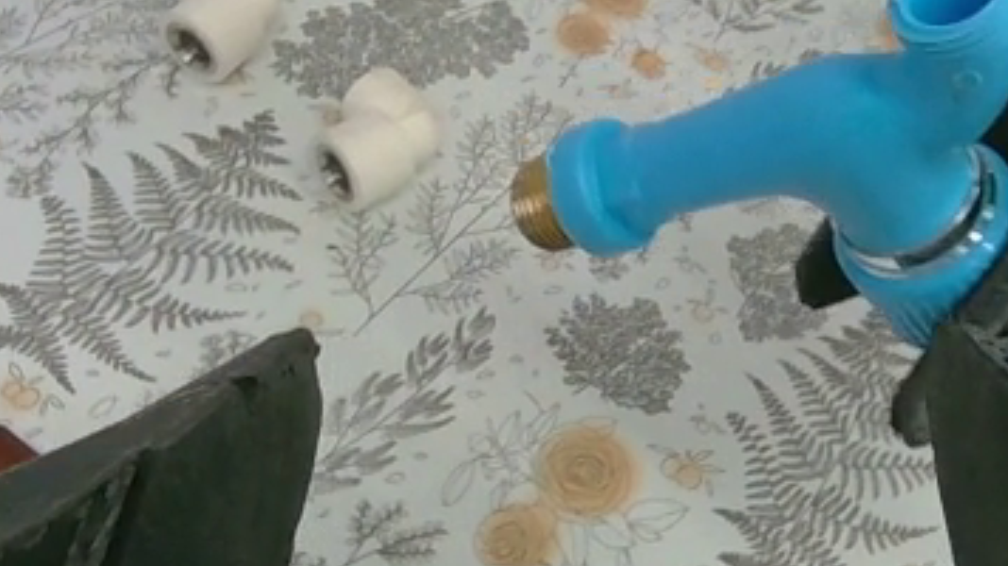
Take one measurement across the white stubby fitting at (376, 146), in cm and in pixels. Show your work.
Real size ≈ 4.7 cm
Opposite edges: (338, 108), (410, 180)
Apparent size = √((410 - 338)² + (180 - 108)²) = 102 px
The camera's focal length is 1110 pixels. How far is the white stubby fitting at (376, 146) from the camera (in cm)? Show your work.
Depth = focal length · real size / apparent size = 1110 · 4.7 / 102 = 51.1 cm
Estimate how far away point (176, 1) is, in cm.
54.1
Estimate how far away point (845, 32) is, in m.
0.65
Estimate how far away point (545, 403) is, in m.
0.46
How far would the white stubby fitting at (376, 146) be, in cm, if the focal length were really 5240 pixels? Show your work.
Depth = focal length · real size / apparent size = 5240 · 4.7 / 102 = 241.5 cm
